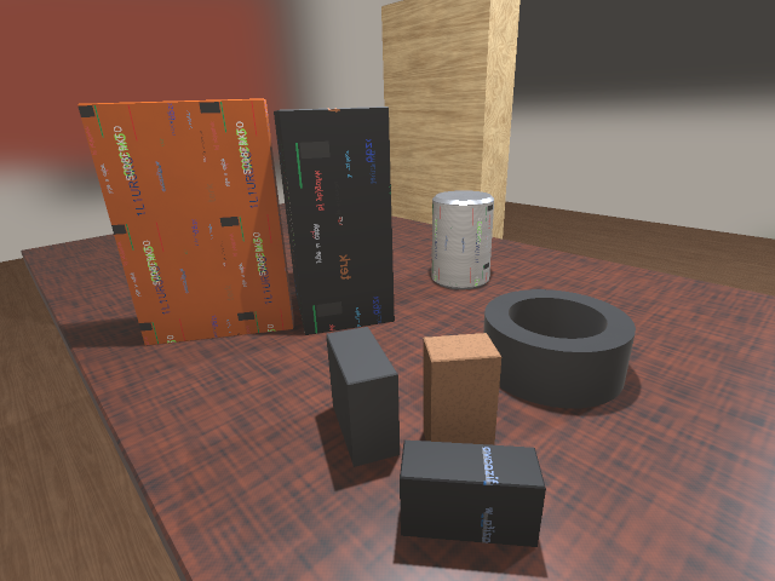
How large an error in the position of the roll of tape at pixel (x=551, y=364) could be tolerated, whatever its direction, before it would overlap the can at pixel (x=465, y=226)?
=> 11.9cm
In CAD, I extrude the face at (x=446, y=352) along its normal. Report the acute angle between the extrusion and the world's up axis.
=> 1 degree
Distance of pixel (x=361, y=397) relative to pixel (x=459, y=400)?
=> 5.9cm
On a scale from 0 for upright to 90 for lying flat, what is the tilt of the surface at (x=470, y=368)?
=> 0 degrees
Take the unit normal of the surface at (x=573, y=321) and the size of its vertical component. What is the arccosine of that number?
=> 90 degrees
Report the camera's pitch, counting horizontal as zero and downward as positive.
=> 23 degrees
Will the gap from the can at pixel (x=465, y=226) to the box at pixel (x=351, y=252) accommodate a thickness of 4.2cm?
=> Yes
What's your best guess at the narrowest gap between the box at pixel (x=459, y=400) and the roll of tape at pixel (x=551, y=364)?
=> 4.7cm
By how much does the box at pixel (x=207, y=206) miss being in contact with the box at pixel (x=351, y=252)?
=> 0.8cm
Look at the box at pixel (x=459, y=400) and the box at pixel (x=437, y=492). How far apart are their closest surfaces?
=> 2.7cm
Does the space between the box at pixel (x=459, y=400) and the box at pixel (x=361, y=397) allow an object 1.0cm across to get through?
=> Yes
